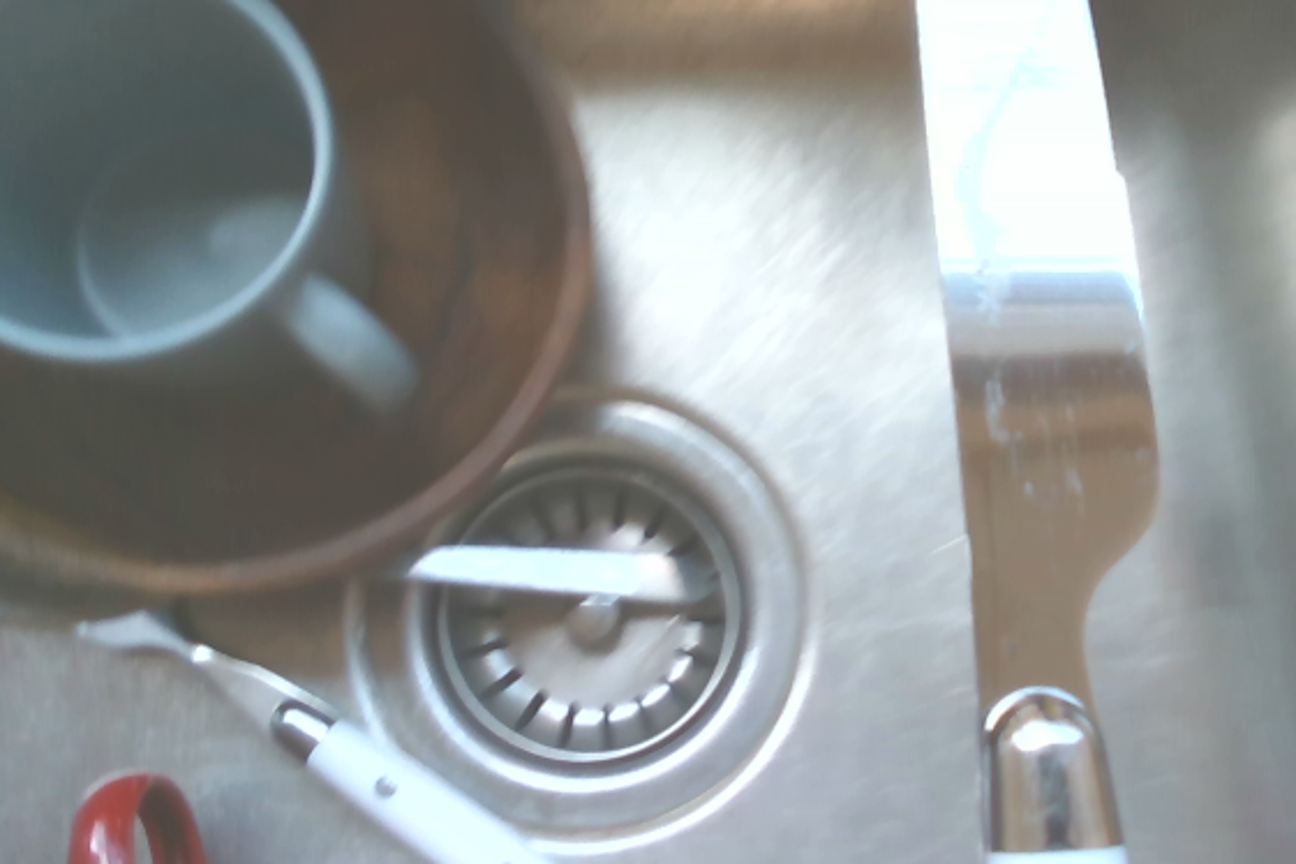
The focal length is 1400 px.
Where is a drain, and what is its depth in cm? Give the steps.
Position in the image: (601, 678)
Edges: (435, 615), (742, 615)
Size in pixels = 742 − 435 = 307 px
True size ≈ 8.1 cm
Distance from the camera = focal length × true size / size in pixels = 1400 × 8.1 / 307 = 36.9 cm
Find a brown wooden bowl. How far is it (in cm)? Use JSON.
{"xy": [123, 486], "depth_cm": 35.8}
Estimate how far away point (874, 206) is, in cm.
39.0
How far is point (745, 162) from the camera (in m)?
0.392
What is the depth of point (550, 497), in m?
0.375
